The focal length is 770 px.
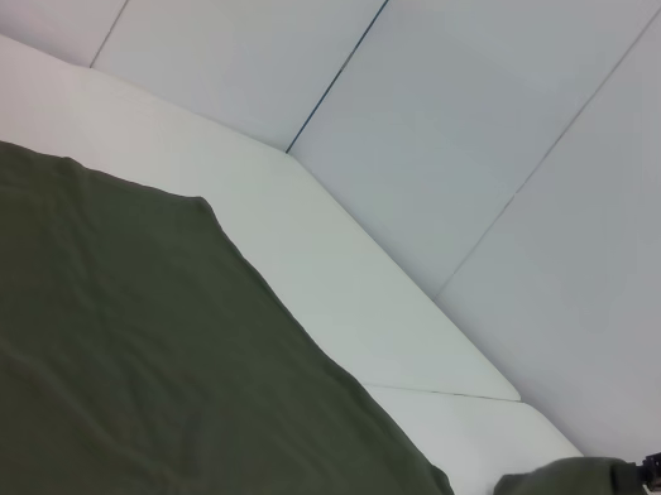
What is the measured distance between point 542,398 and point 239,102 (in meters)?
0.608

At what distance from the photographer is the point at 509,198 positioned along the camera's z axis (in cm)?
104.2

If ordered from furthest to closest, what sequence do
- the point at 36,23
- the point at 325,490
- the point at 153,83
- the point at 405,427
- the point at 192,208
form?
1. the point at 153,83
2. the point at 36,23
3. the point at 192,208
4. the point at 405,427
5. the point at 325,490

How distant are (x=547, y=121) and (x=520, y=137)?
0.042 m

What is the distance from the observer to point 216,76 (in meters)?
1.109

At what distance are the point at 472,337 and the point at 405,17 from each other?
52.0 centimetres

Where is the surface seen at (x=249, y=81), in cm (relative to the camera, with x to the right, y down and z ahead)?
(-12.0, -24.8, 115.5)

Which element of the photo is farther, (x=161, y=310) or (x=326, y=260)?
(x=326, y=260)

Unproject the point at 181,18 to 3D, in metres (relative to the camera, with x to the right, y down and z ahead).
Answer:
(-0.194, -0.299, 1.019)

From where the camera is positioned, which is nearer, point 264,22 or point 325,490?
point 325,490

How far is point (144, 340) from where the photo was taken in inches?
20.70

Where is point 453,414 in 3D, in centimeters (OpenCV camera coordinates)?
(12.1, 16.5, 75.6)

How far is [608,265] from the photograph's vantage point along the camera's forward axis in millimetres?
937

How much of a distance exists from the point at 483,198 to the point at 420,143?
144 mm

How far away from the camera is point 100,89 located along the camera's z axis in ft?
3.076

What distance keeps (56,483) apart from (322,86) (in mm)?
972

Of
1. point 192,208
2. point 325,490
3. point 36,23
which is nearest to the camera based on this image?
point 325,490

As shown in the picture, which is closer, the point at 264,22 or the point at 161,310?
the point at 161,310

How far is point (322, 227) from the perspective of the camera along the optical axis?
1040 millimetres

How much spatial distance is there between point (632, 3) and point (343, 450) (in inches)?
28.80

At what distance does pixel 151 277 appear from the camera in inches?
23.97

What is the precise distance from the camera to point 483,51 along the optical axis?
3.646 ft

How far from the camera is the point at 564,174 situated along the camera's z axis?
999mm
